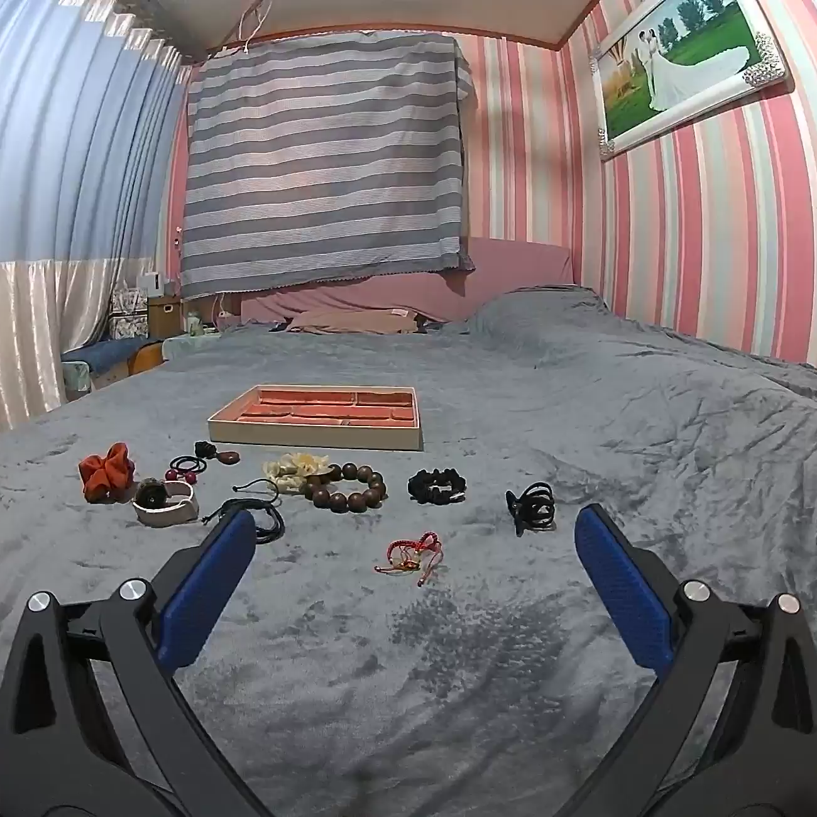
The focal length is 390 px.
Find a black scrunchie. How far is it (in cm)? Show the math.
Position in the image: (441, 486)
Opposite edges: (408, 488), (465, 486)
Span in pixels = √((465 − 408)² + (488 − 486)²) = 57 px
True span ≈ 6.7 cm
Depth = focal length × true span / span in pixels = 390 × 6.7 / 57 = 45.8 cm
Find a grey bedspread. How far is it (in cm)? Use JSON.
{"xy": [354, 690], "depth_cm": 18.7}
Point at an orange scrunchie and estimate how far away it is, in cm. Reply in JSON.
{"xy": [105, 477], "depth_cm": 34.9}
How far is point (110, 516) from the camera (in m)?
0.328
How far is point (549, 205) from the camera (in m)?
2.161
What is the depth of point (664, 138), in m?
1.104
